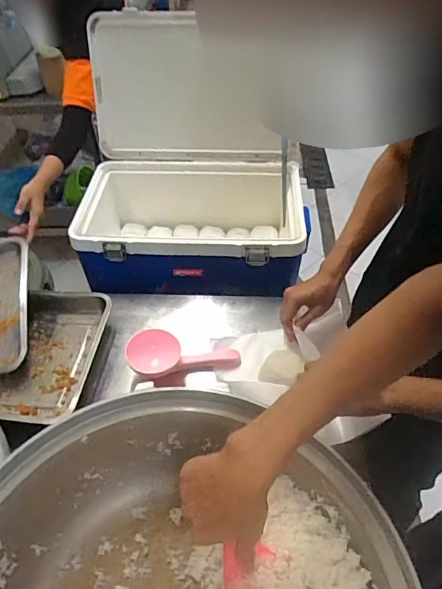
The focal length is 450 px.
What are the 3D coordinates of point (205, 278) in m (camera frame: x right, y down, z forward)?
(-0.034, -0.036, 1.012)

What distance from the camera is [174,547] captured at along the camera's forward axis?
60.7 centimetres

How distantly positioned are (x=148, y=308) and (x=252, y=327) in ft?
0.74

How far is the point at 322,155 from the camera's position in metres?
2.36

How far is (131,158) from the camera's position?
1.14 meters

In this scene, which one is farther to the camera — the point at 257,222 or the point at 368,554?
the point at 257,222

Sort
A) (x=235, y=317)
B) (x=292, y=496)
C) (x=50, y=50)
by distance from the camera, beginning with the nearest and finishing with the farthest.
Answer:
(x=292, y=496), (x=235, y=317), (x=50, y=50)

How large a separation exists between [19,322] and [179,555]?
539 mm

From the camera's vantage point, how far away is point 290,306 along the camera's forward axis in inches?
32.17

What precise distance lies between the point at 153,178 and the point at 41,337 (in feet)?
1.68

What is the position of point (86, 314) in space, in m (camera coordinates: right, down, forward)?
(-0.274, 0.040, 0.906)

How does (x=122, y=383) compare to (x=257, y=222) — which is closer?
(x=122, y=383)

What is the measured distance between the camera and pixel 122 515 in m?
0.63

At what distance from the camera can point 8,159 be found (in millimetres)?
2023

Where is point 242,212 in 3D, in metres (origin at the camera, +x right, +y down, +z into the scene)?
(0.061, -0.234, 1.298)

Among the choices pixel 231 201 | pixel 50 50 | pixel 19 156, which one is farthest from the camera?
pixel 19 156

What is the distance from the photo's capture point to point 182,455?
63.2 cm

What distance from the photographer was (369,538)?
476 mm

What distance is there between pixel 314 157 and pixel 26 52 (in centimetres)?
142.1

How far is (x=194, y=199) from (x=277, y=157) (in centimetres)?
25.5

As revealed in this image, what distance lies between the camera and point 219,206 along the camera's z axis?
1.28m

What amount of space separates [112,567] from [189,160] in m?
0.89

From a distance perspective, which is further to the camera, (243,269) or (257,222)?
(257,222)
